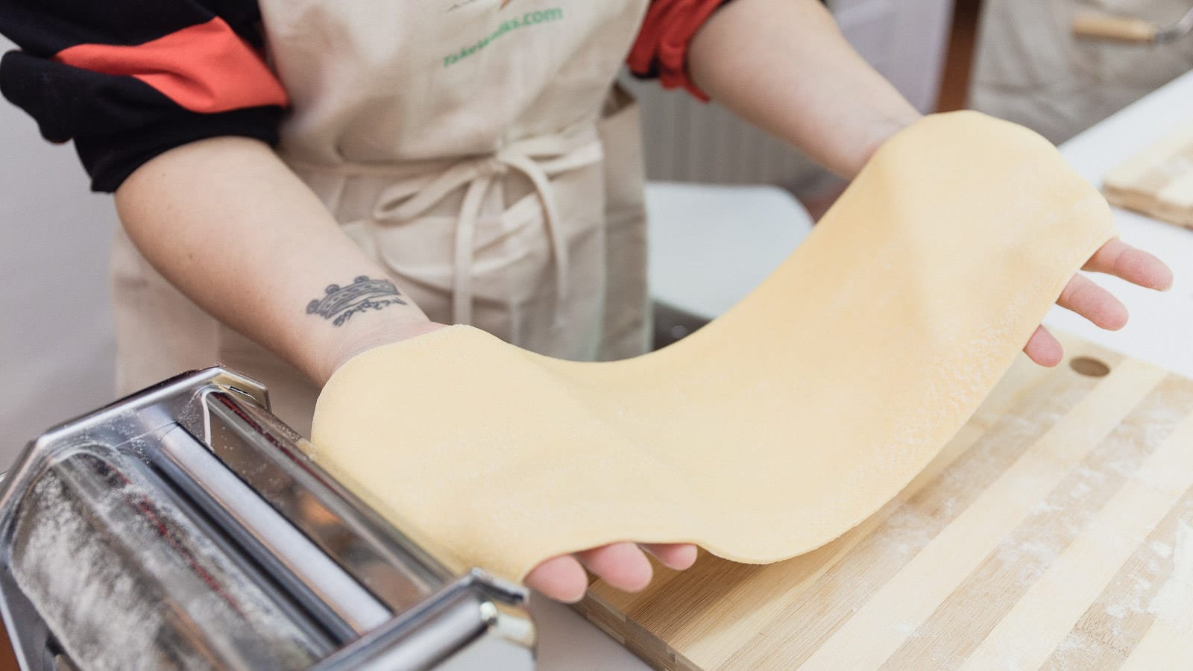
Quick one: is the rolled pasta dough under 7 cm wide?
A) Yes B) No
Answer: B)
